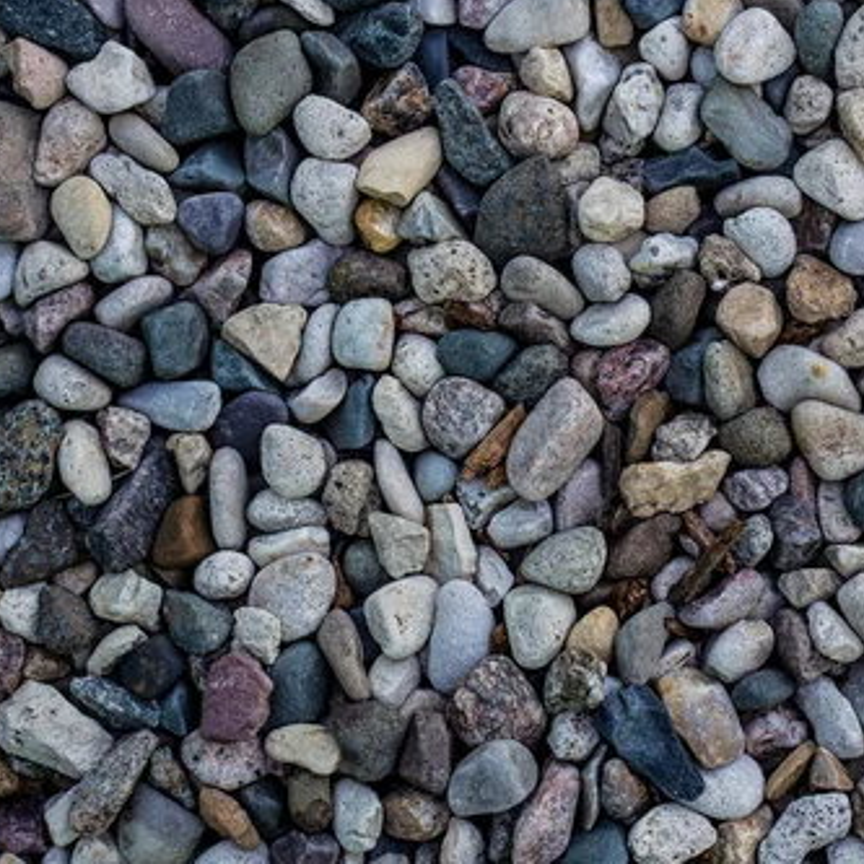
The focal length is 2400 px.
How far does the bluish stone at pixel (x=649, y=740) lie from the point of view of this shot? [centimeters] -> about 60.0 cm
Tell me how far into the scene the dark pitted stone at pixel (x=136, y=512) sits, measured from the camera. [centimeters] -> about 60.7 cm
Quick one: depth of the pink stone at pixel (x=175, y=27)? [centimeters] -> about 61.6 cm
Estimate the true distance between the dark pitted stone at pixel (x=136, y=512) and the surface at (x=670, y=652). [centimeters] -> about 14.0 cm
Tell me how far into the scene the surface at (x=535, y=419) sits, measured from the camera. [centimeters] -> about 61.1 cm
If you stretched a string from the pink stone at pixel (x=175, y=27) straight to the bluish stone at pixel (x=649, y=740), how long would it be? [centimeters] -> about 21.9 cm
Calculate the distance from the surface at (x=535, y=419) to the surface at (x=419, y=452). [centimeters] -> about 3.4 cm
